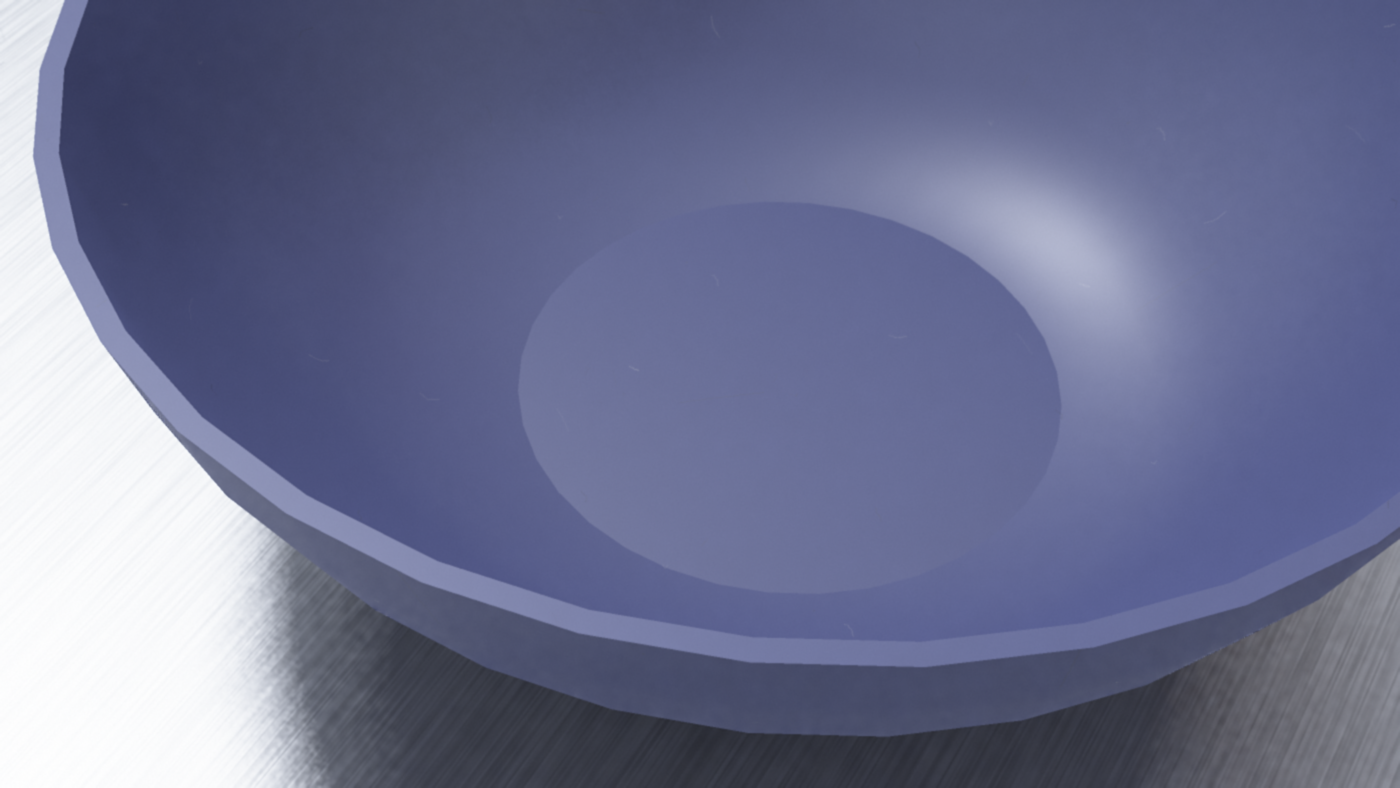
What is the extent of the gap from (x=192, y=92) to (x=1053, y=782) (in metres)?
0.15

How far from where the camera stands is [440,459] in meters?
0.30

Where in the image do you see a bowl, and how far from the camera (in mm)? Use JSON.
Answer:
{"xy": [763, 325], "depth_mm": 325}

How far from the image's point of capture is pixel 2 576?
0.964ft

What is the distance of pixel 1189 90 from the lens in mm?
332

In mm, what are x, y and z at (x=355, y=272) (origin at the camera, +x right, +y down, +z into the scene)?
(-50, -18, 314)

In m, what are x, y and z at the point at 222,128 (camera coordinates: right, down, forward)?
(-0.066, -0.037, 0.303)

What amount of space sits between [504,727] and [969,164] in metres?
0.12

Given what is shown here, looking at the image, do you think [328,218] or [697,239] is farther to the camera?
[697,239]

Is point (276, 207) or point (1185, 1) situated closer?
point (276, 207)

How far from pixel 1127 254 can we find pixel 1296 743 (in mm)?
83

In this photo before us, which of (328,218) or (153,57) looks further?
(328,218)

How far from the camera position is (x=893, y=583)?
0.29m

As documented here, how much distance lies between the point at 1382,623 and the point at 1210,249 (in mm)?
61

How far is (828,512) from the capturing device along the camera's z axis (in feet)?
0.98

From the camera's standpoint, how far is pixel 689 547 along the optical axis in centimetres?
29.5

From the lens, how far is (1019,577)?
290 millimetres

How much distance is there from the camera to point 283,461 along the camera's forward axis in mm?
270
